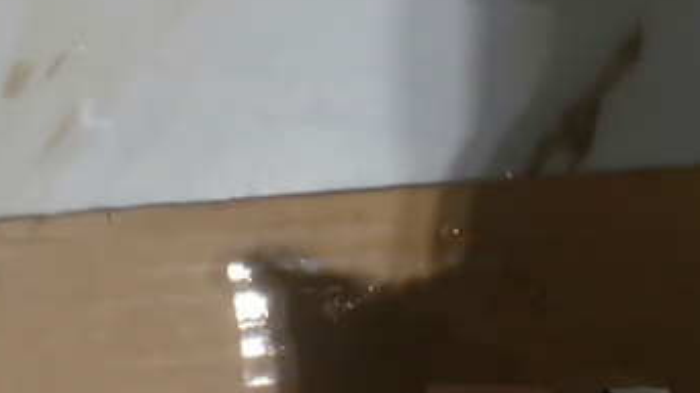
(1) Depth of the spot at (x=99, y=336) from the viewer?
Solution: around 9.4 inches
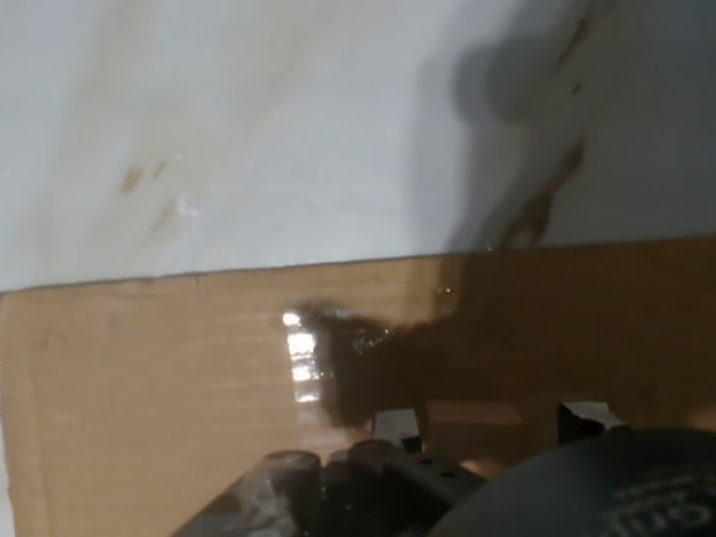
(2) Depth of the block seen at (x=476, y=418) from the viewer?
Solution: around 9.0 inches
